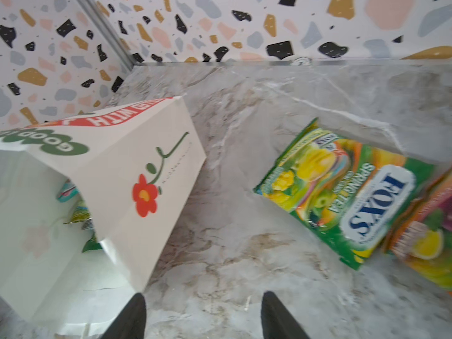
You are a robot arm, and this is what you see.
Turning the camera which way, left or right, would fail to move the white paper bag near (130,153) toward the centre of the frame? right
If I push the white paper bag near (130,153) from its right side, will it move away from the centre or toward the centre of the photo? away from the centre
